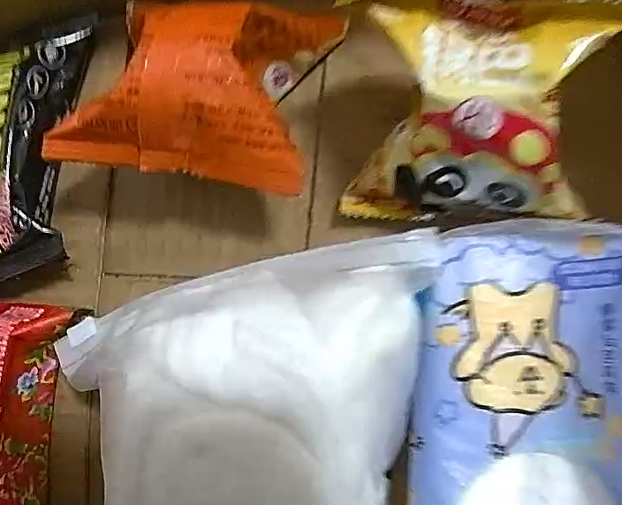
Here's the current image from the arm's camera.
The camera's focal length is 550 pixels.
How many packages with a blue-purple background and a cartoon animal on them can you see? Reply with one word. One
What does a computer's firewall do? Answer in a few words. Filters network traffic
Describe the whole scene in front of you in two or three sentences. Several packages lie spread out on a brown, wood-like surface. An orange packet and a yellow one with a cartoon face are at the top, with a frosted white zip pouch and a blue-purple cartoon package below them. Parts of a black package and a red floral one show at the left edge.
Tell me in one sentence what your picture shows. It shows a handful of colourful packets and a whitish zip pouch laid out on a brown surface.
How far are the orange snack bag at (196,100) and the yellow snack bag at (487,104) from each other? Roughly 81 millimetres.
